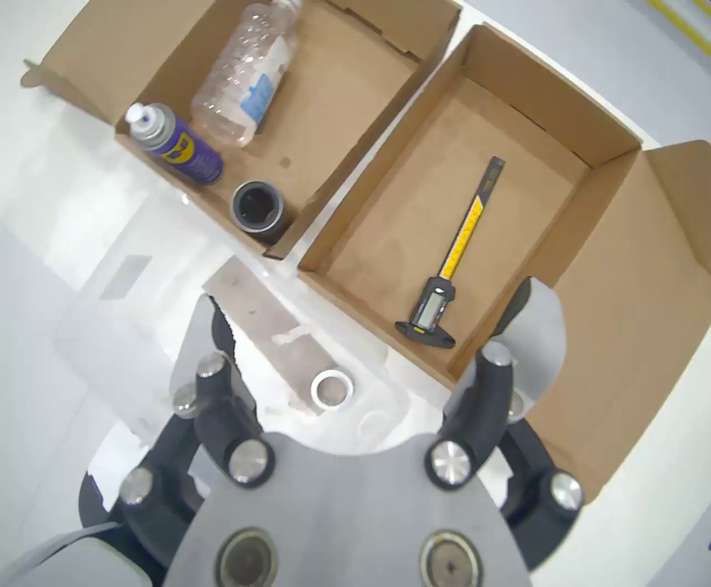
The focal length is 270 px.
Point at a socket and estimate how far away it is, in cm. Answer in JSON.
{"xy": [258, 210], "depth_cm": 26.3}
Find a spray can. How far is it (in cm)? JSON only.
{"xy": [178, 147], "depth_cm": 24.4}
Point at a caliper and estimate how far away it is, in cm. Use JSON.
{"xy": [462, 245], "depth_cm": 30.8}
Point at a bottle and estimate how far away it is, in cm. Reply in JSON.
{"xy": [246, 72], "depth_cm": 26.1}
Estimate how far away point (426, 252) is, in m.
0.31
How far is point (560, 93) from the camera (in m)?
0.26
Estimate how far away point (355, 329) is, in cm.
31.8
